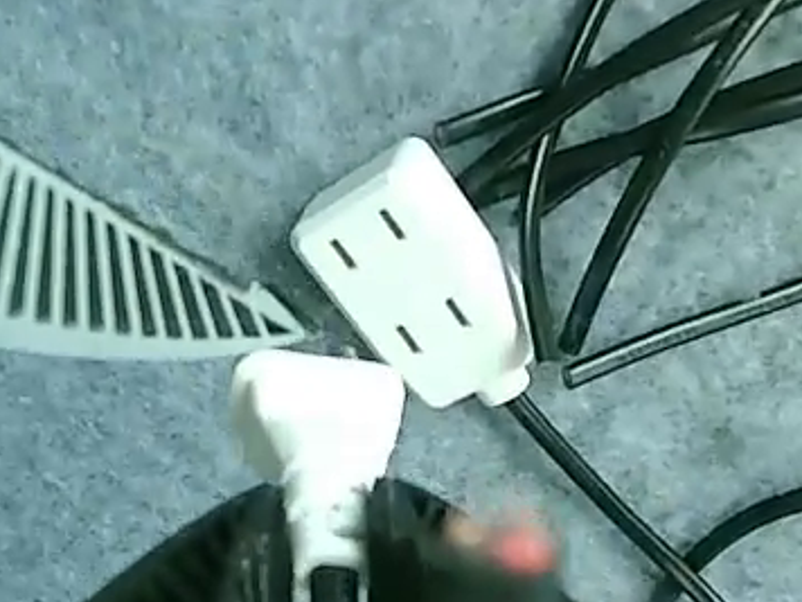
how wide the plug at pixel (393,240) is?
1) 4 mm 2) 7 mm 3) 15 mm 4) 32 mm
4)
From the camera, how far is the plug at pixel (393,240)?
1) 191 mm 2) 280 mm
1)
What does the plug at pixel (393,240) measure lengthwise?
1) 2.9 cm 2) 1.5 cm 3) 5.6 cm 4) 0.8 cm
3)
